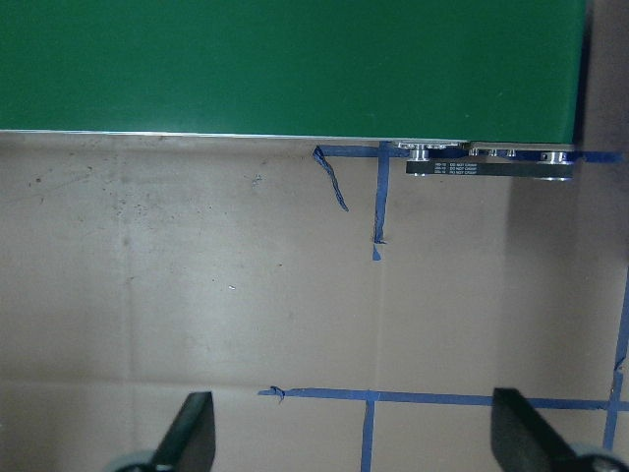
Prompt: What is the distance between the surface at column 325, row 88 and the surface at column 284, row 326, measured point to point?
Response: Around 23.1 centimetres.

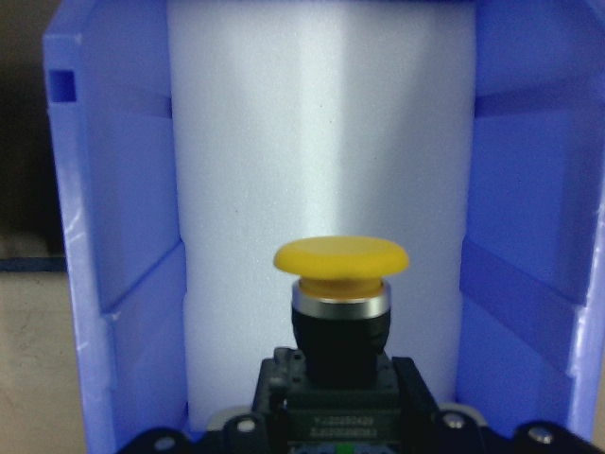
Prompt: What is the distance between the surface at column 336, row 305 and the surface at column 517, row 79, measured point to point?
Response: Around 15.7 centimetres.

